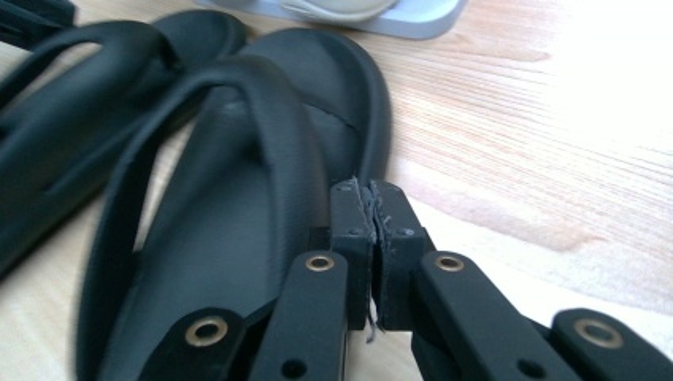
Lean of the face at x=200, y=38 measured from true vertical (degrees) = 83
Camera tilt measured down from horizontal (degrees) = 58
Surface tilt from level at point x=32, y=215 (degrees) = 81
